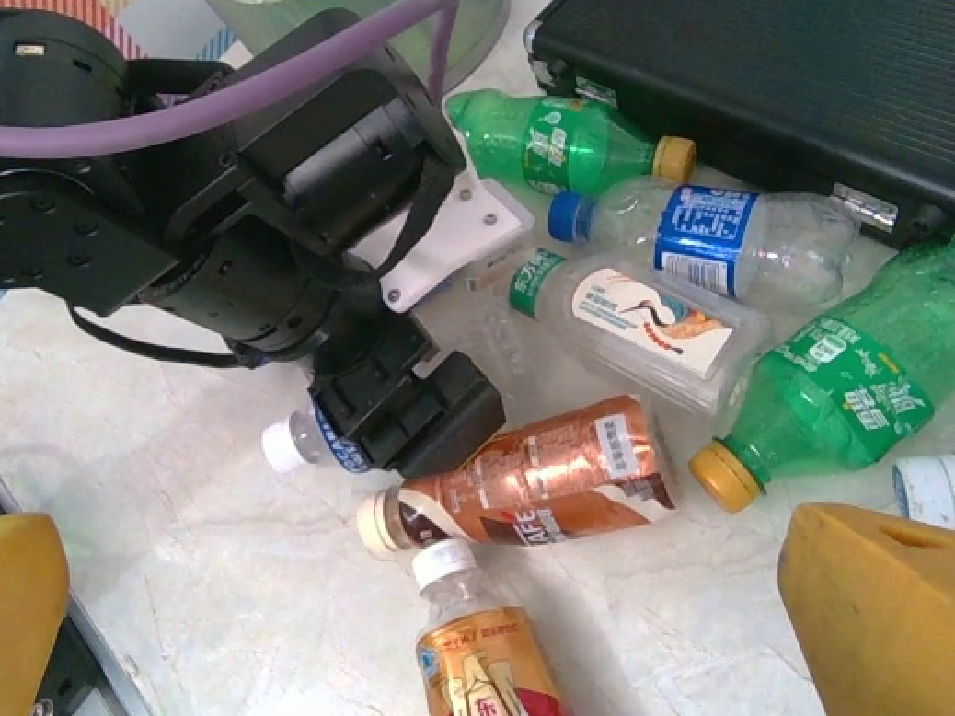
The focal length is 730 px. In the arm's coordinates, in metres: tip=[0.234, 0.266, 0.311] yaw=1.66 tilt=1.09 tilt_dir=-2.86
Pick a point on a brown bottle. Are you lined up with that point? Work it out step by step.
Brown bottle: at (538, 486)
Where the gripper would land, going straight down: (646, 700)
Offset right in the image ~ -0.029 m
Offset up in the image ~ 0.084 m
Image right, in the arm's axes = (cos(yaw), sin(yaw)) = (cos(1.66), sin(1.66)) = (-0.089, 0.996)
Image up, in the arm's axes = (-sin(yaw), cos(yaw)) = (-0.996, -0.089)
Move = offset right * image right + offset up * image up = -0.029 * (-0.089, 0.996) + 0.084 * (-0.996, -0.089) = (-0.081, -0.036) m
Goal = tip + move = (0.234, 0.266) + (-0.081, -0.036) = (0.153, 0.230) m
Length of the move = sqrt((-0.081)**2 + (-0.036)**2) = 0.089 m
Lined up (within 0.02 m)? 0.089 >= 0.02, so no
